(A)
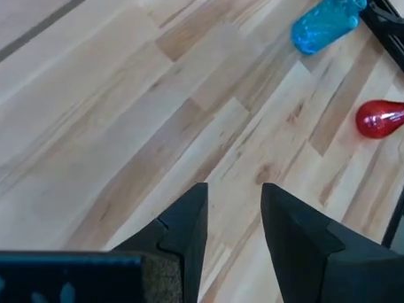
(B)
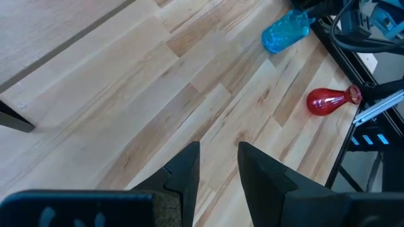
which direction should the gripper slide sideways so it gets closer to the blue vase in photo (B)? right
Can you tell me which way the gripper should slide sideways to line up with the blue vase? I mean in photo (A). right
